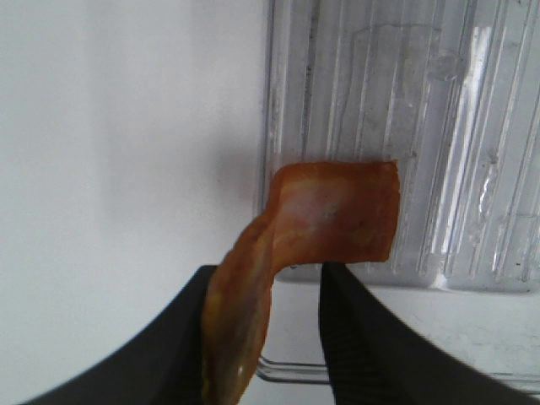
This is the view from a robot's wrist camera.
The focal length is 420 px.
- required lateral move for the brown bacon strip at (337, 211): Right.
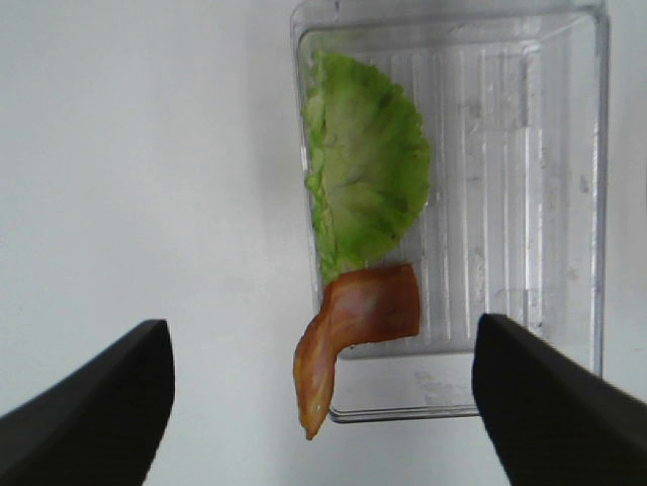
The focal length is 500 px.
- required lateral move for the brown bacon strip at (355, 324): Right.
